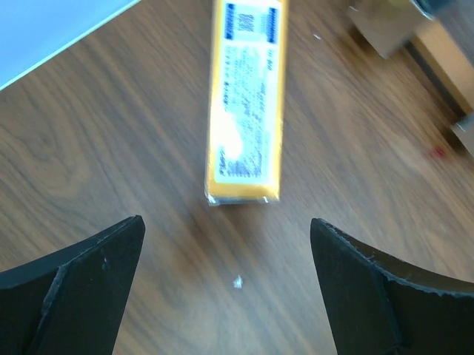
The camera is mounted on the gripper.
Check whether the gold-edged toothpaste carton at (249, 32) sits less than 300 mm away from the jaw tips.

yes

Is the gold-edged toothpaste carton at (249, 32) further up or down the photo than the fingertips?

up

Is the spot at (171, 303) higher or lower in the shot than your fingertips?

lower

